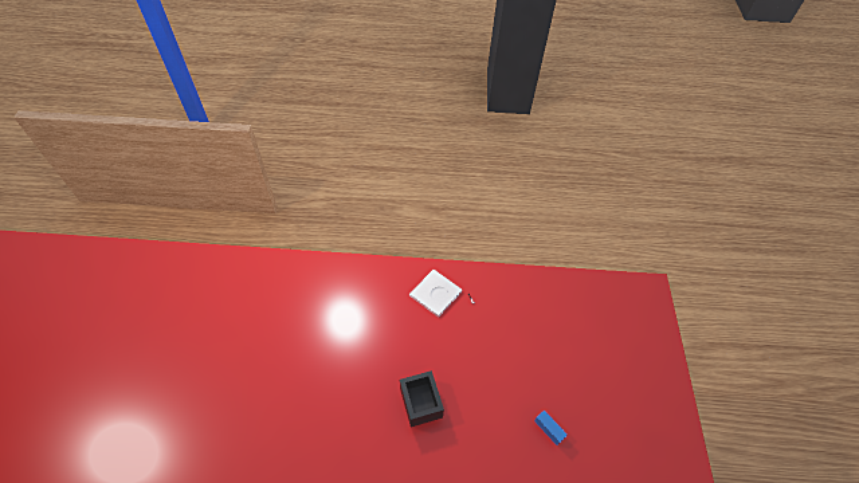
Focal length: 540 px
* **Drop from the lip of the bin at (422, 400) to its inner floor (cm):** 3.9
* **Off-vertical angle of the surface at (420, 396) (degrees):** 90
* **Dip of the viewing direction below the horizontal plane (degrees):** 55
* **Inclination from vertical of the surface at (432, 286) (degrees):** 84
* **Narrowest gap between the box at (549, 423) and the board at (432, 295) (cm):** 28.0
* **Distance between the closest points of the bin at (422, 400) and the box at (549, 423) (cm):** 17.2
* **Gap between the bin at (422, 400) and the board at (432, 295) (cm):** 13.8
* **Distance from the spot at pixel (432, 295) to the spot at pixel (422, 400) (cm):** 23.1
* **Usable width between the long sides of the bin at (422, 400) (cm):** 4.6
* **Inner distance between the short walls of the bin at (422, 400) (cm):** 6.0
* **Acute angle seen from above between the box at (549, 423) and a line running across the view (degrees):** 50
